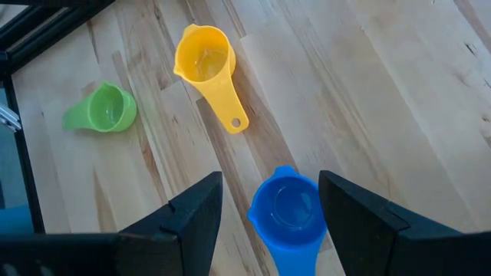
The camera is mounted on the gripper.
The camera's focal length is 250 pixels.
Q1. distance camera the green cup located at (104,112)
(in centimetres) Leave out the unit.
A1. 36.4

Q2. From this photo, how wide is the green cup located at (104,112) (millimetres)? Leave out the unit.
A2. 65

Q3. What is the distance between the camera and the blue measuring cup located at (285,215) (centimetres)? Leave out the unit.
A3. 28.6

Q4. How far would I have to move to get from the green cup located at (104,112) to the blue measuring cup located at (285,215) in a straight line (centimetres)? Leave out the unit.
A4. 29.5

